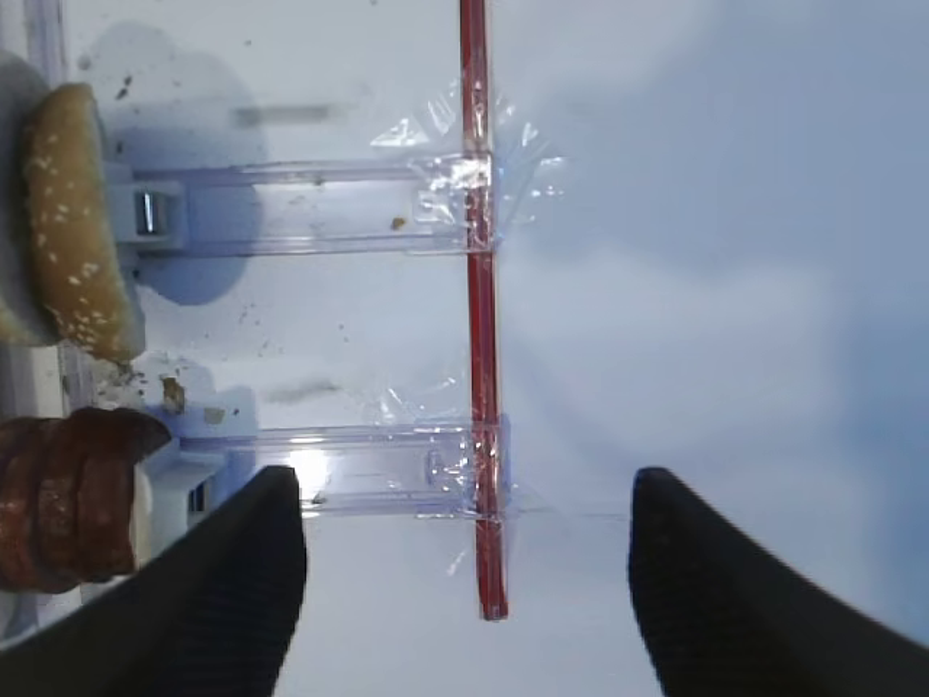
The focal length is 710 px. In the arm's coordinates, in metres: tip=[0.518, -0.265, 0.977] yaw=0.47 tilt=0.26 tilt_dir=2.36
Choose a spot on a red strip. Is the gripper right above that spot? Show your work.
Red strip: pixel (479, 289)
Going straight down, the gripper lands at: (499, 354)
Error right in the image: about -0.009 m
Error up in the image: about 0.026 m
Image right, in the arm's axes = (cos(yaw), sin(yaw)) = (cos(0.47), sin(0.47)) = (0.892, 0.453)
Image up, in the arm's axes = (-sin(yaw), cos(yaw)) = (-0.453, 0.892)
Move = error right * image right + error up * image up = -0.009 * (0.892, 0.453) + 0.026 * (-0.453, 0.892) = (-0.020, 0.019) m
Target = tip + move = (0.518, -0.265) + (-0.020, 0.019) = (0.498, -0.246) m
Distance to move = sqrt((-0.020)^2 + 0.019^2) = 0.028 m
Lined up (within 0.02 m)? 0.028 >= 0.02, so no
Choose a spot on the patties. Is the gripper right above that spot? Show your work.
Patties: pixel (64, 494)
Going straight down, the gripper lands at: (499, 354)
Error right in the image: about -0.140 m
Error up in the image: about -0.038 m
Image right, in the arm's axes = (cos(yaw), sin(yaw)) = (cos(0.47), sin(0.47)) = (0.892, 0.453)
Image up, in the arm's axes = (-sin(yaw), cos(yaw)) = (-0.453, 0.892)
Move = error right * image right + error up * image up = -0.140 * (0.892, 0.453) + (-0.038) * (-0.453, 0.892) = (-0.108, -0.097) m
Target = tip + move = (0.518, -0.265) + (-0.108, -0.097) = (0.410, -0.362) m
Distance to move = sqrt((-0.108)^2 + (-0.097)^2) = 0.145 m
Lined up (within 0.02 m)? 0.145 >= 0.02, so no
